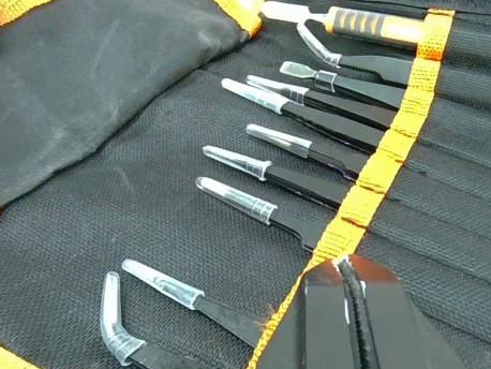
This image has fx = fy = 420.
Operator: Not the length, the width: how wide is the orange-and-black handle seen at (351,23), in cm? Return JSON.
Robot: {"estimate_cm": 1.0}
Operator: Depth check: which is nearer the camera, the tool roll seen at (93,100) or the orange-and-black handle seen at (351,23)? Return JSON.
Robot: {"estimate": "tool roll"}
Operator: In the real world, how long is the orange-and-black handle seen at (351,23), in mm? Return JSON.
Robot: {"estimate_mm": 39}
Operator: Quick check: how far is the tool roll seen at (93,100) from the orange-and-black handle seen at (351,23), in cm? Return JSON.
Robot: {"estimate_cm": 10.0}
